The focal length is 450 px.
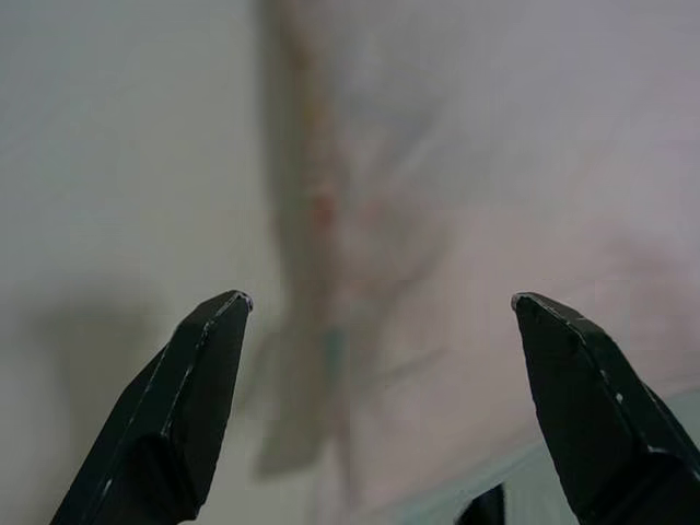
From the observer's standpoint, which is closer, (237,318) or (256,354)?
(237,318)

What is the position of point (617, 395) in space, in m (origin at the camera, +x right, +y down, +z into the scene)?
(0.043, 0.022, 0.072)

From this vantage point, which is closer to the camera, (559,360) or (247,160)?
(559,360)

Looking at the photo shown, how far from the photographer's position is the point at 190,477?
0.074 m

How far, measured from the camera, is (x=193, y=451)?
2.96 inches

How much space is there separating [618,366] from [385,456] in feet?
0.692

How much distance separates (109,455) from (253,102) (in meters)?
0.315

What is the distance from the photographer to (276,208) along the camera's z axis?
31.1 cm

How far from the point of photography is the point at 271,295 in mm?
291

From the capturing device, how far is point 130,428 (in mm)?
68

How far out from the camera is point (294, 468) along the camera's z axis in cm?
26.4

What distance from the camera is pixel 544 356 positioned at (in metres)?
0.099

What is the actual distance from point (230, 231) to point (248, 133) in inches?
3.05

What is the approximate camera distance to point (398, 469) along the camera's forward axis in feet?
0.853

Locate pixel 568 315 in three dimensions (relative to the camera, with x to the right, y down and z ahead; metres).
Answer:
(0.046, 0.012, 0.095)

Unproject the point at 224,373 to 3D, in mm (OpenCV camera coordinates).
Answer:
(-27, 23, 92)

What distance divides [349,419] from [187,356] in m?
0.204

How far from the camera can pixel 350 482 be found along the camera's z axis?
26.1cm

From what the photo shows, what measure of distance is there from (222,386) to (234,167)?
0.844 ft

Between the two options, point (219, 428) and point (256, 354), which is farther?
point (256, 354)

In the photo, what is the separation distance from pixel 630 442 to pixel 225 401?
73mm
